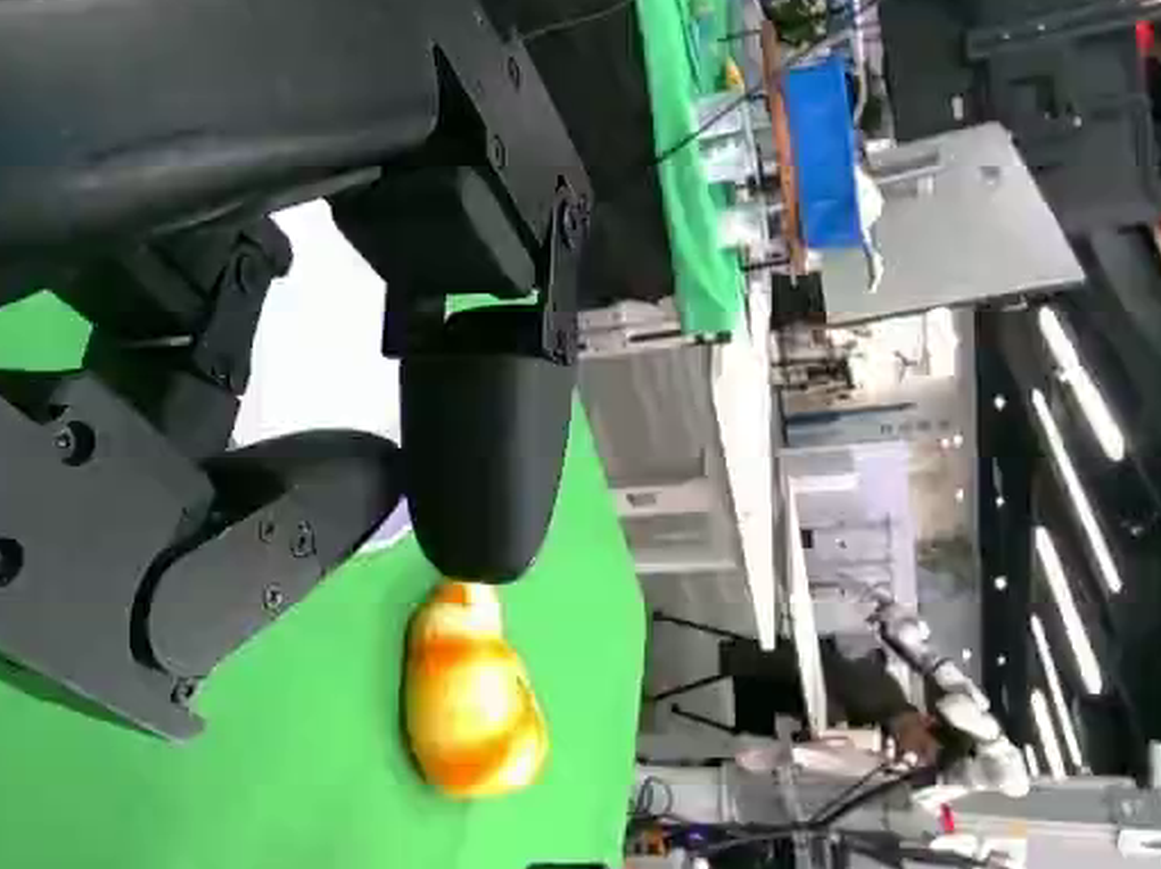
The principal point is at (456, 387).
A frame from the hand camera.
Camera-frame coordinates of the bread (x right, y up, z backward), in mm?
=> (8, -131, -385)
